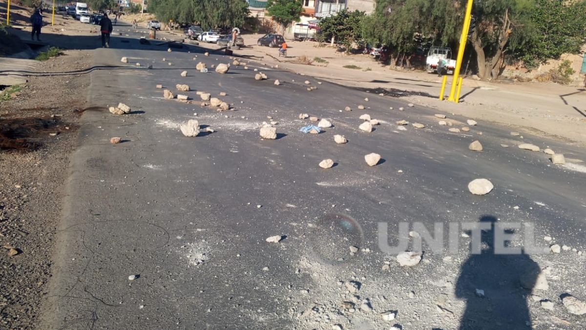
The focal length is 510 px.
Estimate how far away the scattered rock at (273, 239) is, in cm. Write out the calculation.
Endpoints: (265, 239), (282, 239)
Actual size ≈ 18.3 cm
Apparent size = 282 - 265 = 17 px
Distance = focal length · actual size / apparent size = 510 · 18.3 / 17 = 549.0 cm
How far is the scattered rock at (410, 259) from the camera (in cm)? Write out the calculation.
Endpoints: (396, 258), (421, 258)
Actual size ≈ 26.0 cm
Apparent size = 421 - 396 = 25 px
Distance = focal length · actual size / apparent size = 510 · 26.0 / 25 = 530.4 cm
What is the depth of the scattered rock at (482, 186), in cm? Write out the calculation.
Endpoints: (467, 186), (493, 186)
Actual size ≈ 39.1 cm
Apparent size = 493 - 467 = 26 px
Distance = focal length · actual size / apparent size = 510 · 39.1 / 26 = 767.0 cm
